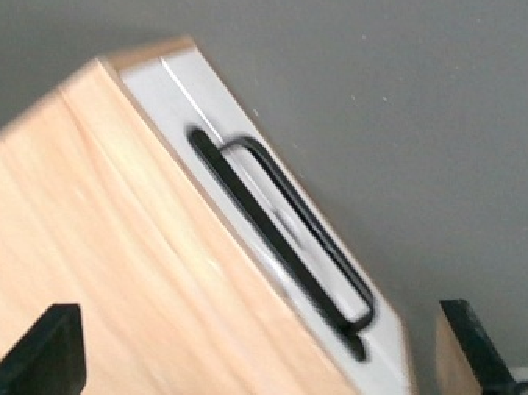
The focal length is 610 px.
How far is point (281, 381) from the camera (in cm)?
37.9
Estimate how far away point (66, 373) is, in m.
0.141
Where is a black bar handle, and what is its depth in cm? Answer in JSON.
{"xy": [213, 156], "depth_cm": 40.5}
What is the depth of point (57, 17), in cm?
56.5
